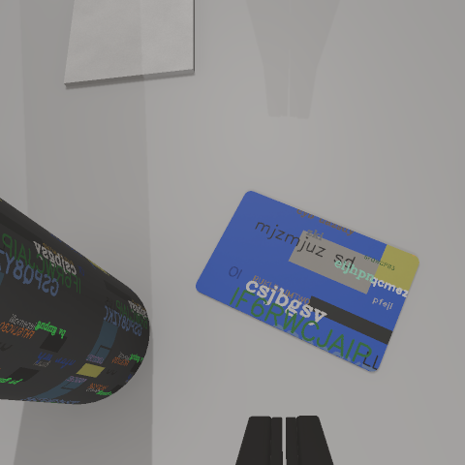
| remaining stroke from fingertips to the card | 4.1 inches |
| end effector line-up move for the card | 0.5 inches right and 0.3 inches up |
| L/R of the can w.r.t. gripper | left |
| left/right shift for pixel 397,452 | 1.7 inches right |
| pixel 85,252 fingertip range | 6.0 inches |
